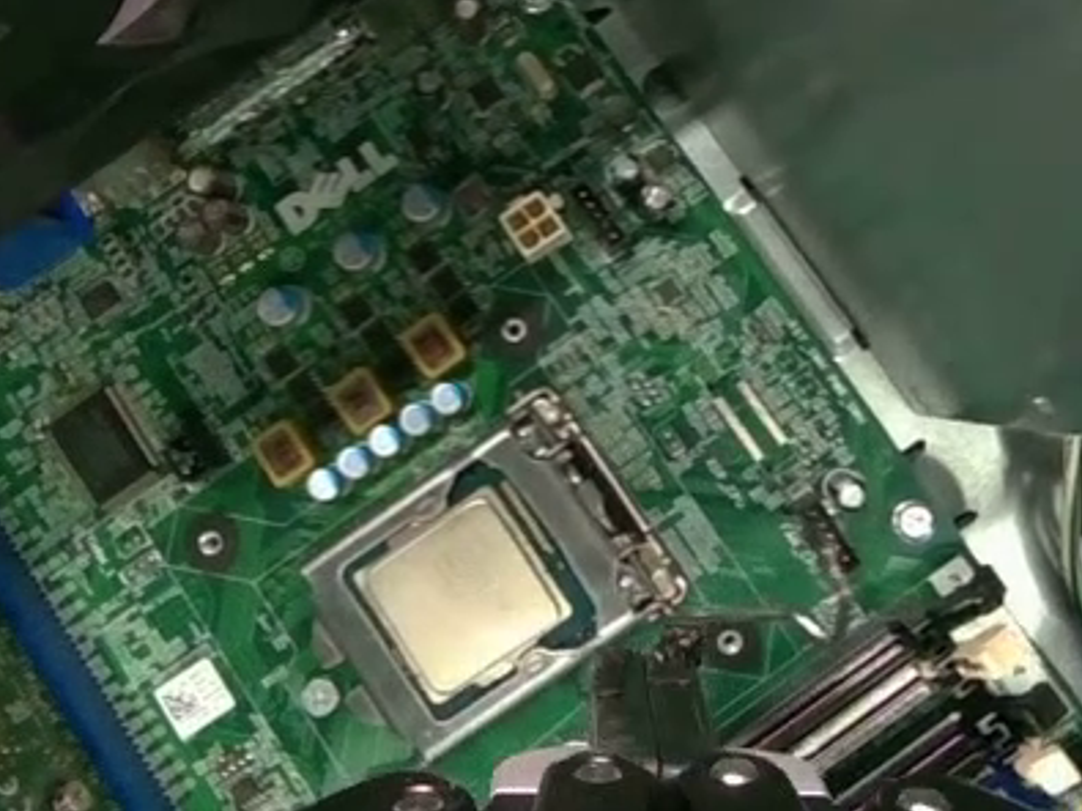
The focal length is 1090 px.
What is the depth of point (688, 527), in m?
0.217
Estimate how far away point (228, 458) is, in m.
0.222
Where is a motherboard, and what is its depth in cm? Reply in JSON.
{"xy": [406, 401], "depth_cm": 21.9}
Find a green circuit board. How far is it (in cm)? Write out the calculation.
Position in the image: (116, 401)
Edges: (96, 676), (733, 220)
Size in pixels = √((733 - 96)² + (676 - 220)²) = 783 px
Real size ≈ 15.9 cm
Distance = focal length · real size / size in pixels = 1090 · 15.9 / 783 = 22.1 cm
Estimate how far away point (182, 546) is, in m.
0.220
